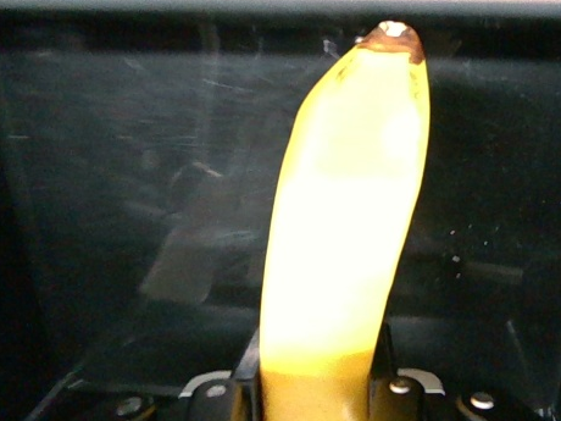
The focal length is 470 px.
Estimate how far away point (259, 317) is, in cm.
26.8
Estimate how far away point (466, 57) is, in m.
0.212
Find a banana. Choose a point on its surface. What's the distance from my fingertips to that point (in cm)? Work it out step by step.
Where the fingertips would meet: at (321, 351), depth ≈ 16.4 cm
Banana: at (346, 239), depth ≈ 11.1 cm
Forward = object depth − fingertip depth = 11.1 − 16.4 = -5.3 cm
Right of the fingertips ≈ 0.9 cm
Down from the fingertips ≈ -4.7 cm
Total distance = √(forward² + right² + down²) = √((-5.3)² + 0.9² + (-4.7)²) = 7.1 cm
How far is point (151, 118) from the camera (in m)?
0.232
